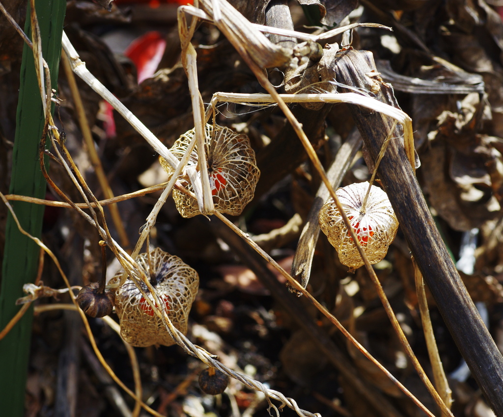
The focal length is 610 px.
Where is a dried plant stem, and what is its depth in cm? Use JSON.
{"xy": [196, 110], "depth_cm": 21.6}
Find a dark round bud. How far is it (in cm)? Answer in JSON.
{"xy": [95, 300], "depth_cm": 25.0}
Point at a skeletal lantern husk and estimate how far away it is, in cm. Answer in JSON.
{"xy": [169, 293], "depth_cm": 26.4}
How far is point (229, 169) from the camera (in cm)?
25.4
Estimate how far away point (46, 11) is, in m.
0.256
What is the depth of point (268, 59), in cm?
20.3
